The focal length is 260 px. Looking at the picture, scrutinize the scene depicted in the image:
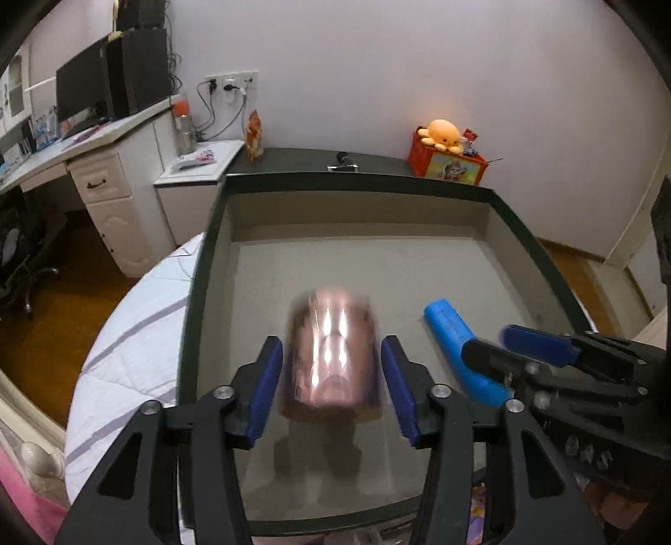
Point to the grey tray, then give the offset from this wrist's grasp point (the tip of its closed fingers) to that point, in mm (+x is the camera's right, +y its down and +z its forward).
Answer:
(419, 268), offset (81, -42, 91)

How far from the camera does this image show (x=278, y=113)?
3.240 feet

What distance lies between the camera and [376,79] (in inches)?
34.17

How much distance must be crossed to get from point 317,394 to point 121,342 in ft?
0.548

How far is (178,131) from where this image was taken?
875 mm

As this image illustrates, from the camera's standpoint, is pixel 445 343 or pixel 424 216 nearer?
pixel 445 343

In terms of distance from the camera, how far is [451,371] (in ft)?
0.520

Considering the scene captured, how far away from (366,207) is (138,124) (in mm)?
945

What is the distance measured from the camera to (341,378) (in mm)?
83

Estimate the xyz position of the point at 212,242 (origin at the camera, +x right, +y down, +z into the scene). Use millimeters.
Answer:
(-78, -23, 158)

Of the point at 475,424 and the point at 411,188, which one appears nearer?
the point at 475,424

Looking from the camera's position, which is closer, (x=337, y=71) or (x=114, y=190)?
(x=114, y=190)

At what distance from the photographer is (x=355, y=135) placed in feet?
3.538

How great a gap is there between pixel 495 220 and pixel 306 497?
30.0 cm

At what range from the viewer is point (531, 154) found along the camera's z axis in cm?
103.7

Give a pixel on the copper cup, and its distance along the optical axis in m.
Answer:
(331,356), 0.088 m

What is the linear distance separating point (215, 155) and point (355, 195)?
0.989 m

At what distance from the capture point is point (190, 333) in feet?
0.360

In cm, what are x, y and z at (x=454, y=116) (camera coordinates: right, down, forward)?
(60.4, -77.1, 96.9)
